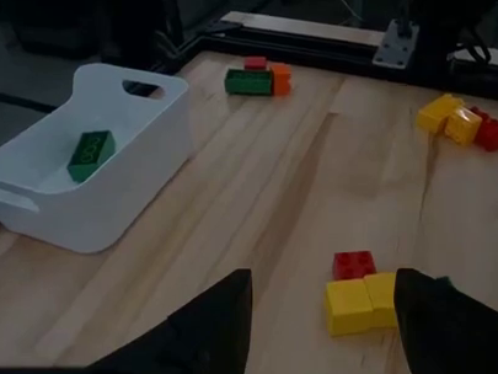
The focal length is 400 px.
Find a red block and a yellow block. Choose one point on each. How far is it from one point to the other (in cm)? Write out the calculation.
Red block: pixel (353, 262), depth ≈ 33.1 cm
Yellow block: pixel (432, 115), depth ≈ 49.7 cm
Gap in the image plane ≈ 20.9 cm
Depth gap = 49.7 - 33.1 = 16.6 cm
Distance = √(gap in the image plane² + depth gap²) = √(20.9² + 16.6²) = 26.7 cm
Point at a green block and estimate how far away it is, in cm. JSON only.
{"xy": [96, 145], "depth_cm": 43.0}
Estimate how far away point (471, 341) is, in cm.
6.9
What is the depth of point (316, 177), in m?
0.439
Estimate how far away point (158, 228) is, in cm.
38.3
